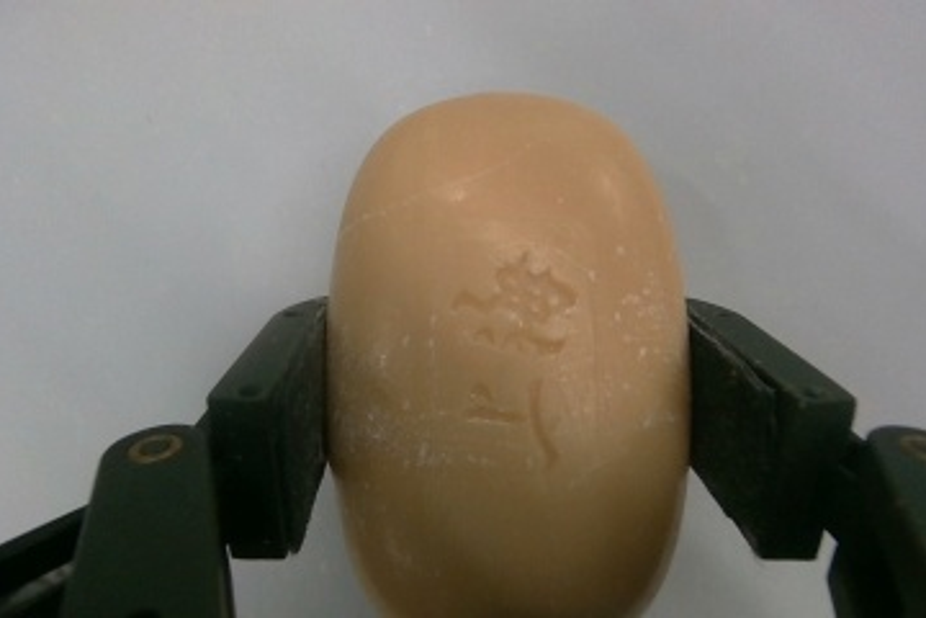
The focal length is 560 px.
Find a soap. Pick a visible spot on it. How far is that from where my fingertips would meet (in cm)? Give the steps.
Where the fingertips would meet: pixel (501, 341), depth: about 11.2 cm
Soap: pixel (508, 333), depth: about 7.5 cm
Ahead = object depth - fingertip depth = 7.5 - 11.2 = -3.7 cm
Right of the fingertips: about -0.2 cm
Down from the fingertips: about -0.3 cm
Total distance = sqrt(ahead^2 + right^2 + down^2) = sqrt((-3.7)^2 + (-0.2)^2 + (-0.3)^2) = 3.7 cm
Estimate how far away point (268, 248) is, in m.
0.128
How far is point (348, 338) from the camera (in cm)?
8.1
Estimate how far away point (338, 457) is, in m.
0.083
